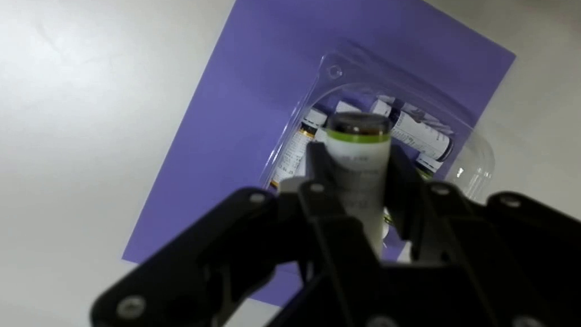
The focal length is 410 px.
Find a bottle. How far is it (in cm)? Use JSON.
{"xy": [411, 132], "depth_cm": 36.5}
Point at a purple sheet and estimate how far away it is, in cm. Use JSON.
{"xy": [315, 0], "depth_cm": 35.3}
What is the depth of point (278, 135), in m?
0.378
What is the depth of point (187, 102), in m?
0.358
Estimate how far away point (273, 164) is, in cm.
38.0
